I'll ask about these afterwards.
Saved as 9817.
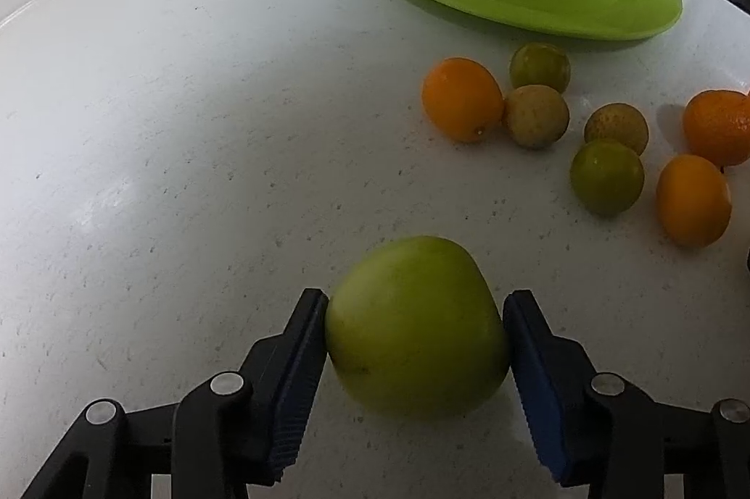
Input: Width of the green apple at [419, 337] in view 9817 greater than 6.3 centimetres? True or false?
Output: false
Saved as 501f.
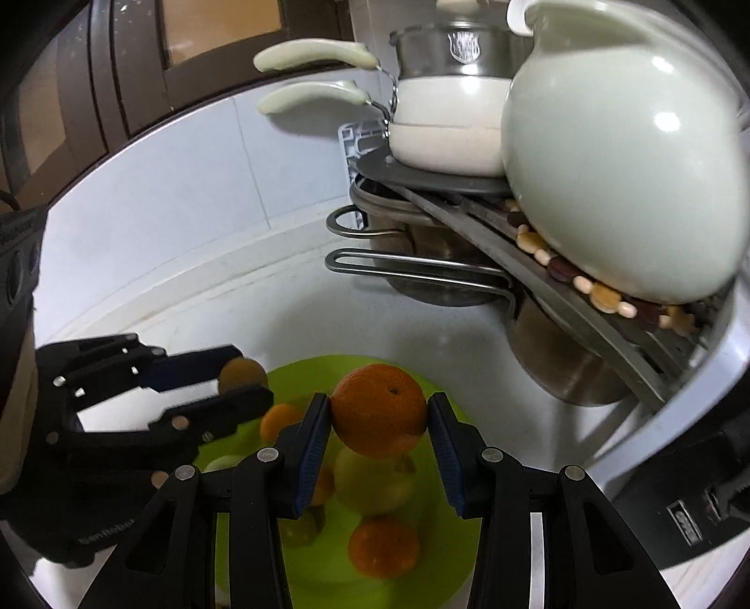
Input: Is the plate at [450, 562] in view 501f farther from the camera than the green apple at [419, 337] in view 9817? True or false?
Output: true
